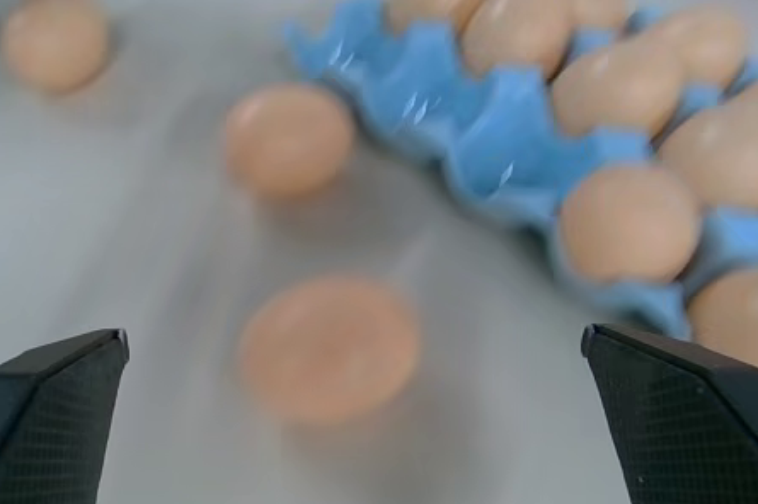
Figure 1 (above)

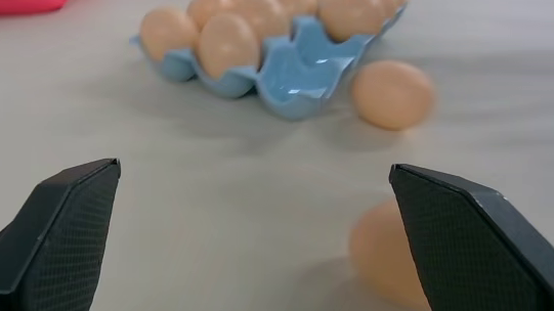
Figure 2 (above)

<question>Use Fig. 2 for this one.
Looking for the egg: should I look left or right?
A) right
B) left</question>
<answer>B) left</answer>
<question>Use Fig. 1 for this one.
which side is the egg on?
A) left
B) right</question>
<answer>B) right</answer>
